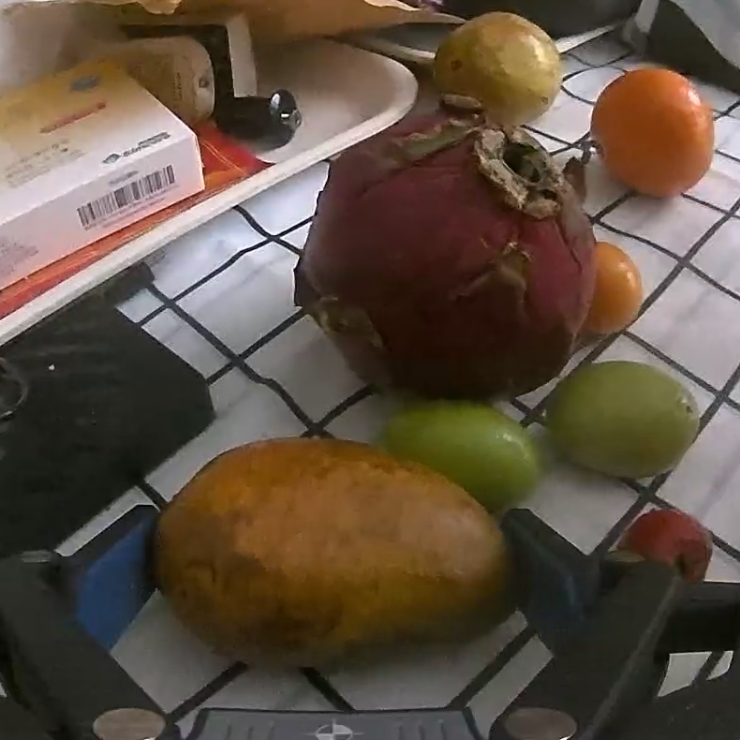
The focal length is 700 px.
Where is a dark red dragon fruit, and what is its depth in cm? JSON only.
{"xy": [444, 266], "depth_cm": 14.9}
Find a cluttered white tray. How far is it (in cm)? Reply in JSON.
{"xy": [350, 93], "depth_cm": 32.0}
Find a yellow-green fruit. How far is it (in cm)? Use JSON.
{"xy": [502, 63], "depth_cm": 27.0}
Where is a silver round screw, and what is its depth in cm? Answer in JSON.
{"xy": [122, 727], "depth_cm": 6.0}
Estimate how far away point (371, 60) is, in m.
0.331
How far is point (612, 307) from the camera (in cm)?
19.4
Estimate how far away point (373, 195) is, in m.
0.156
